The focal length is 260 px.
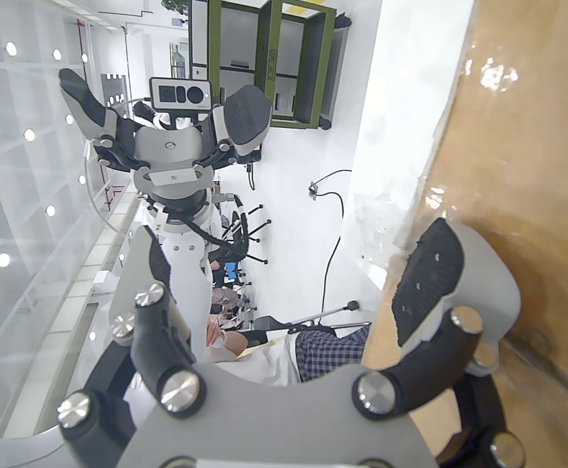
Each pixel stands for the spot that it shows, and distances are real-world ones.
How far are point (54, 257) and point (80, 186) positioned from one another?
166.9 centimetres

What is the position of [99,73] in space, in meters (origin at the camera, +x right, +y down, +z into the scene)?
(-3.888, -3.347, 5.030)

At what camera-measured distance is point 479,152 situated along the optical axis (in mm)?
85

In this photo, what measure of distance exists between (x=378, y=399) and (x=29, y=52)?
6.67m

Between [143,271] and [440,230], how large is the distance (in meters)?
0.10

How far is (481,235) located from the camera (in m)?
0.09

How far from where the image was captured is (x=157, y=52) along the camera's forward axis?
15.942 feet

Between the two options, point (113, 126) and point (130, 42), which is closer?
point (113, 126)

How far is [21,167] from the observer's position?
4071mm

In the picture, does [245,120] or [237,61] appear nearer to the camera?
[245,120]

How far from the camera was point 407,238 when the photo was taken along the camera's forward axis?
0.13 meters

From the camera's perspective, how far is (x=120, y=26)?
4659mm

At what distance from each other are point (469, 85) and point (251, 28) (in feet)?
6.03

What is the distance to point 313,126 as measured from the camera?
5.354 ft

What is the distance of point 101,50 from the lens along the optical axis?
15.901 feet

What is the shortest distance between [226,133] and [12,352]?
553.9cm

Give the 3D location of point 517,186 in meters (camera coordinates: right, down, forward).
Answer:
(0.072, -0.014, 0.073)

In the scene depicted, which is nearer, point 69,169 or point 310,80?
point 310,80

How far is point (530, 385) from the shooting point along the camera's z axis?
0.244 ft

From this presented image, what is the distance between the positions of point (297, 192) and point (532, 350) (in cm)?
225.1

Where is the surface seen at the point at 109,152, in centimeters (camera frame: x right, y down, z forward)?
(-14.0, -6.5, 20.1)

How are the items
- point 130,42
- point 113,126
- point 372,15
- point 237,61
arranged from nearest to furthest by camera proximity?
point 113,126, point 372,15, point 237,61, point 130,42

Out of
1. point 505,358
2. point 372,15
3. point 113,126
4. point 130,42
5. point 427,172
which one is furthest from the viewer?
point 130,42
